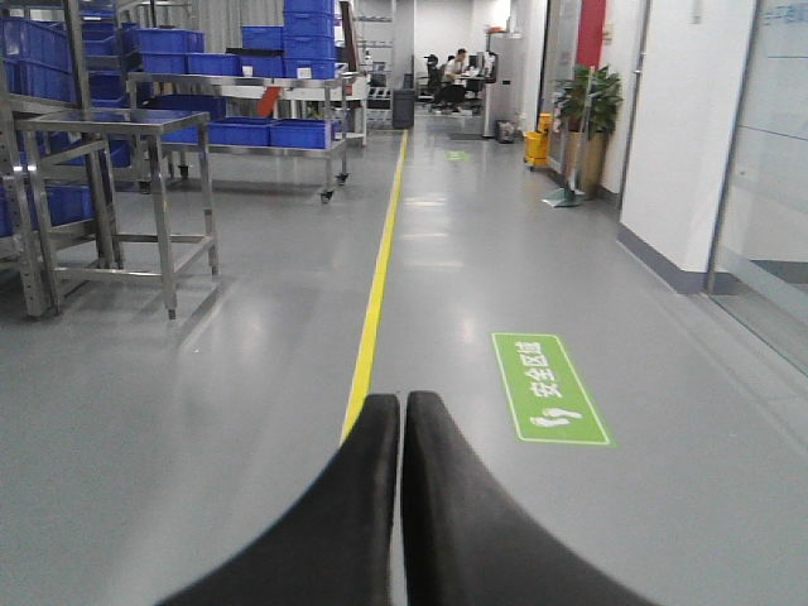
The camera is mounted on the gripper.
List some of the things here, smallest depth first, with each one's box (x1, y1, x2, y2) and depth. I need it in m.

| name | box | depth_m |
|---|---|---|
| blue plastic crate | [4, 58, 21, 93] | 2.295 |
| blue plastic crate | [0, 16, 69, 71] | 2.332 |
| metal workbench | [18, 110, 218, 319] | 2.387 |
| metal storage rack | [0, 0, 100, 317] | 2.393 |
| blue plastic crate | [19, 59, 76, 102] | 2.470 |

